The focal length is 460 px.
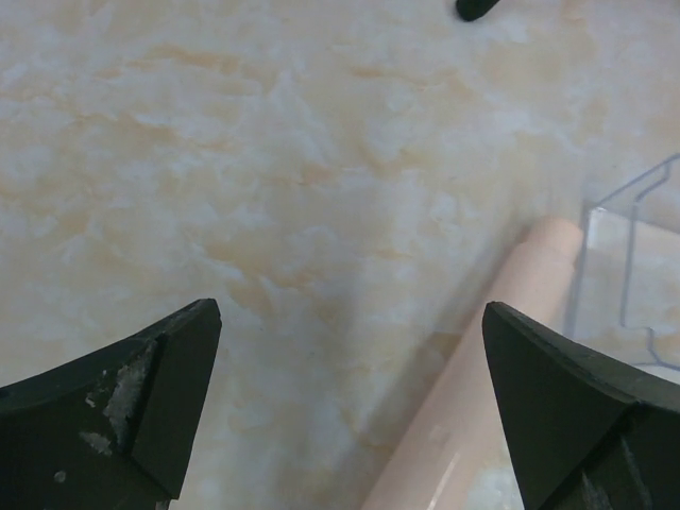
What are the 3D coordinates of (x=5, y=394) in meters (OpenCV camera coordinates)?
(-0.054, 0.023, 0.074)

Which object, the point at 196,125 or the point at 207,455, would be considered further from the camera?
the point at 196,125

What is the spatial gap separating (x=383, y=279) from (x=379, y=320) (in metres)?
0.021

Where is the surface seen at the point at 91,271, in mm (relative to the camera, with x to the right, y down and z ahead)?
(-122, 8, 227)

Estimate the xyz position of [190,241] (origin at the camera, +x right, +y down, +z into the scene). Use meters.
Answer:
(-0.076, -0.007, 0.234)

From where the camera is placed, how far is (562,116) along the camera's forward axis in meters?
0.268

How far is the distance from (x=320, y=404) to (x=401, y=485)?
5.2 centimetres

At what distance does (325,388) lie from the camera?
221mm

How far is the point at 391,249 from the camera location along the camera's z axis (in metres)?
0.240

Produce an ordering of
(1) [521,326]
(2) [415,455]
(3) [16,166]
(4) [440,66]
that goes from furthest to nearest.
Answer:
(4) [440,66] → (3) [16,166] → (2) [415,455] → (1) [521,326]

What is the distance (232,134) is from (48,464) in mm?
208

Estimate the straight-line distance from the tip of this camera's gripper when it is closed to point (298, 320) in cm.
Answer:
8.3

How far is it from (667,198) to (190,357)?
0.896ft

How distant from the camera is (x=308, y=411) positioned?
0.218m

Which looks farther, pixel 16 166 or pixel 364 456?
pixel 16 166

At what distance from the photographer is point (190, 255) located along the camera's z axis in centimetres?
23.2

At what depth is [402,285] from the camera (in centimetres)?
23.6

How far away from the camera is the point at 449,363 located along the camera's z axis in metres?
0.214

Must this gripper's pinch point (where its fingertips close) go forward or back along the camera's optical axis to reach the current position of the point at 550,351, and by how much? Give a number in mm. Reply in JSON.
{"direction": "back", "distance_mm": 50}

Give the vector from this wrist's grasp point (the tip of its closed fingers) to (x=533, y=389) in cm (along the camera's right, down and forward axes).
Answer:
(4.3, 1.2, -4.3)

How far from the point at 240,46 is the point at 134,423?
0.232 metres

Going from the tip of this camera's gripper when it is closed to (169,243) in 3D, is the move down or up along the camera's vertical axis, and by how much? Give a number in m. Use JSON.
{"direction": "up", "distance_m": 0.025}

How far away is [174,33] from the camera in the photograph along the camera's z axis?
26.4 cm

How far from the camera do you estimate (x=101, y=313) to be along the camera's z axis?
0.731 ft

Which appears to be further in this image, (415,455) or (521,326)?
(415,455)

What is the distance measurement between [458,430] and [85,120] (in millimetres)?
244

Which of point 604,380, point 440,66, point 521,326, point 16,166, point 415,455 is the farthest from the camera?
point 440,66
